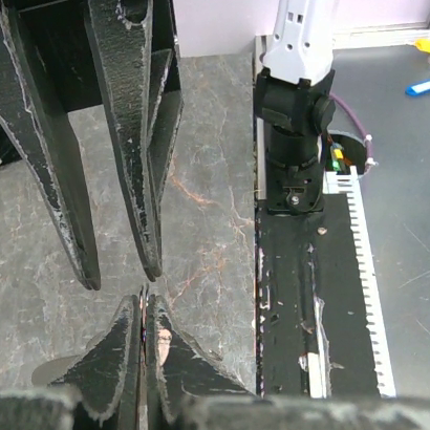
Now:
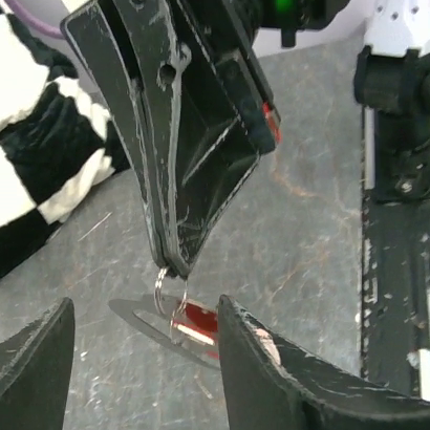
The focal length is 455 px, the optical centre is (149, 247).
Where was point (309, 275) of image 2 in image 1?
[208, 281]
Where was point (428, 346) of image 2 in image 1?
[315, 350]
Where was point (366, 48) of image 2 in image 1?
[265, 70]
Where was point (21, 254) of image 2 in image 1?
out of view
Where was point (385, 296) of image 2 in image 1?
[277, 303]
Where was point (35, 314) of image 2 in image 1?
out of view
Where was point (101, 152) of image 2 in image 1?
out of view
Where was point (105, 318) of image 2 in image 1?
out of view
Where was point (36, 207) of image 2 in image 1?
out of view
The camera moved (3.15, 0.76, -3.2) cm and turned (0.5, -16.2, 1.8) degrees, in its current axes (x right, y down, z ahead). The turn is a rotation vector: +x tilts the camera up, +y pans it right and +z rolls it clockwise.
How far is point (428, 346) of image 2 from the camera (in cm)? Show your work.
Match in image 1: (315, 350)
Lens distortion: small
With the camera's turn undone = (315, 350) rotated by (-0.5, 16.2, -1.8) degrees = (487, 363)
Disparity in x = 487 - 428 = 59 px
Pixels from centre = 487 - 149 = 338 px
Depth = (focal length * move right - pixels from centre * move ahead) / disparity = (455 * 3.15 - 338 * (-3.2)) / 59 = (1433.25 - (-1081.6)) / 59 = 2514.85 / 59 = 42.6 cm
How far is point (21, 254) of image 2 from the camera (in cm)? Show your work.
Match in image 1: out of view, so can't triangulate
Estimated depth ≈ 73.3 cm
